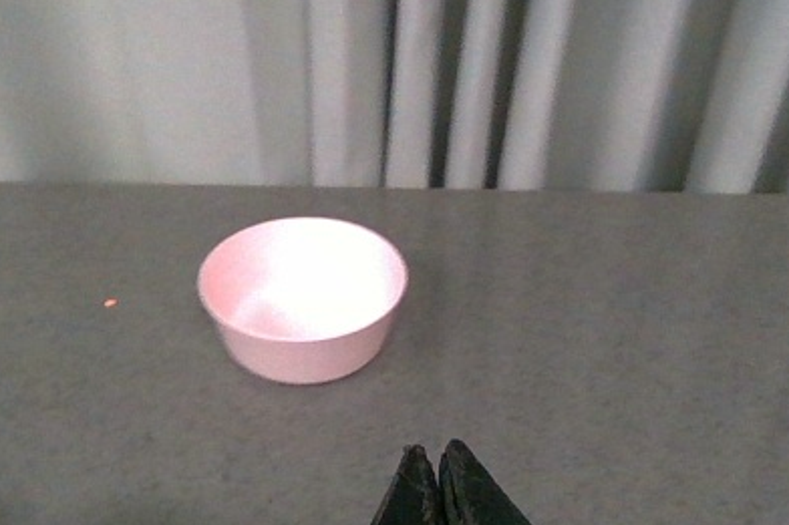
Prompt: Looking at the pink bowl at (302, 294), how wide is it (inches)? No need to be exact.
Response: 5 in

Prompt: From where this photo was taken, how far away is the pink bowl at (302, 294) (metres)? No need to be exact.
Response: 0.52 m

